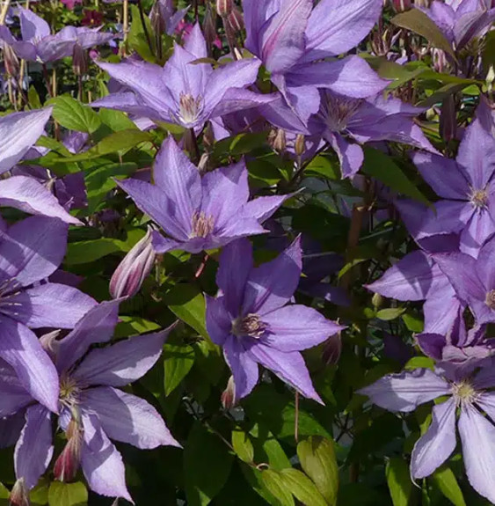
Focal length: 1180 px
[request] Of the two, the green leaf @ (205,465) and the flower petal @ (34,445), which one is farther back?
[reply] green leaf
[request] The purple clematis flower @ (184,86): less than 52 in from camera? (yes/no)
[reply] Yes
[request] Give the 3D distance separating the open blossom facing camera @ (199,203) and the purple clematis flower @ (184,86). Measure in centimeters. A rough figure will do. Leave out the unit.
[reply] 10
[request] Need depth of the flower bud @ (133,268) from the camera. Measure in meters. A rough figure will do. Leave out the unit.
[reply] 0.79
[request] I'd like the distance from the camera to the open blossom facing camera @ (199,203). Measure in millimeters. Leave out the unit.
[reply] 864
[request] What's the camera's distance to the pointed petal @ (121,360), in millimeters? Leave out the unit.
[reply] 815
